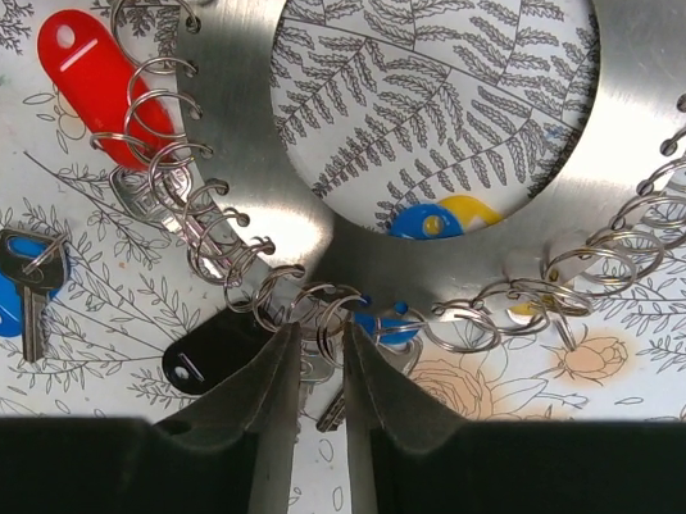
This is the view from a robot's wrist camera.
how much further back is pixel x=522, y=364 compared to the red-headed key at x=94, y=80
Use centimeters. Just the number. 2.6
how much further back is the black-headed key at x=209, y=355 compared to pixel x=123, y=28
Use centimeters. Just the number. 3.3
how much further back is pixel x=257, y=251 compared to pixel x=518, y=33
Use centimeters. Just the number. 2.5
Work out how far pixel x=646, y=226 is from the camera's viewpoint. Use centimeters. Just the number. 15.0
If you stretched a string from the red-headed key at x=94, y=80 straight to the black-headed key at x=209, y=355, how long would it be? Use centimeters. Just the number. 9.5
